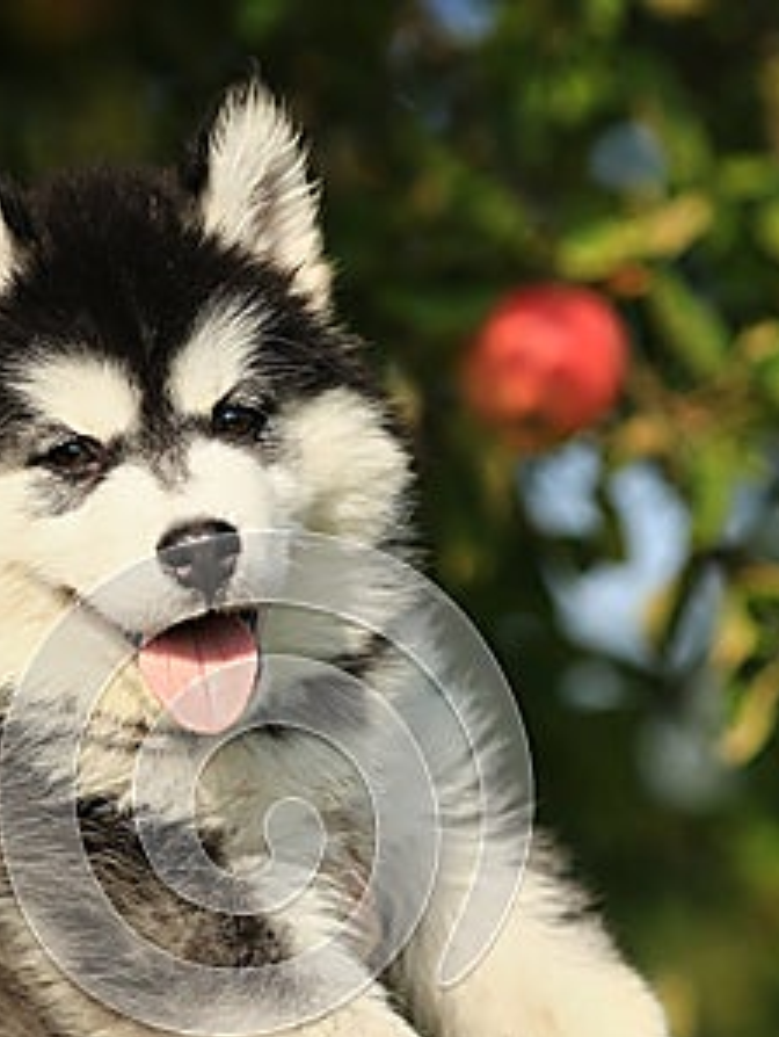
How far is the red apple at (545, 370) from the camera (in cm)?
347.9
